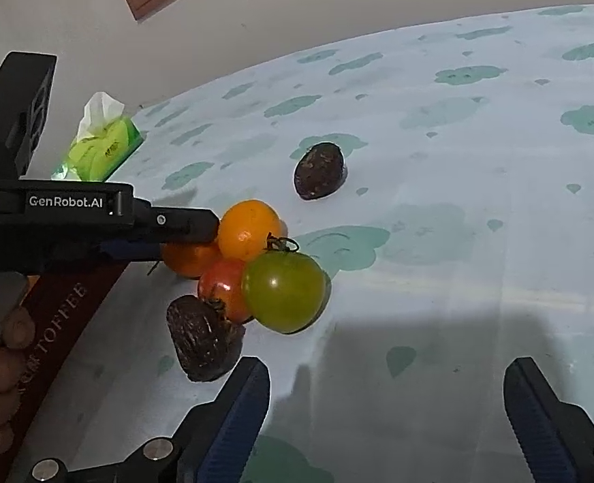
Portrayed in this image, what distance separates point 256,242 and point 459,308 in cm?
11.1

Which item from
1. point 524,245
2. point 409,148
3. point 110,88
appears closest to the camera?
point 524,245

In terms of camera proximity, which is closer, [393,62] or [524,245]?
[524,245]

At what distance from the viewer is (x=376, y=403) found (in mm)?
142

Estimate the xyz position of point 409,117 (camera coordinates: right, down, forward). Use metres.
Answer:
(0.083, -0.095, 0.300)

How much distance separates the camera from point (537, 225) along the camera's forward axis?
167 mm

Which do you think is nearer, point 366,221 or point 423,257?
point 423,257

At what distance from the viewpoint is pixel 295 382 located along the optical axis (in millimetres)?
166

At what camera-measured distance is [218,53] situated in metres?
0.973

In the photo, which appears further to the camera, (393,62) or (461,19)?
(461,19)

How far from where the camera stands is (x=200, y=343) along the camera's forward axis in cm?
17.8

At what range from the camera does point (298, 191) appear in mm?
270

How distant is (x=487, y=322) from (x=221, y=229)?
14.7 cm

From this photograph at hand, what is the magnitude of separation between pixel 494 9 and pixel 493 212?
626 mm

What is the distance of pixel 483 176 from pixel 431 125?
3.20 inches

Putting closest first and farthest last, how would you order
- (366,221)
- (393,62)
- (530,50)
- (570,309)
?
(570,309), (366,221), (530,50), (393,62)

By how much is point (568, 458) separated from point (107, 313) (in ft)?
0.962

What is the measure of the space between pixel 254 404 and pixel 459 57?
0.383 m

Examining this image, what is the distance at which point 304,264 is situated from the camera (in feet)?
0.605

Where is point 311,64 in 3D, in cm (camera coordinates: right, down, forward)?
(1.2, -24.3, 54.4)

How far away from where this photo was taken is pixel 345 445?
0.135m

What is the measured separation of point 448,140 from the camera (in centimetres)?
25.2

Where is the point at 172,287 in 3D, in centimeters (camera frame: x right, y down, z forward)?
(-8.2, 2.9, 26.5)
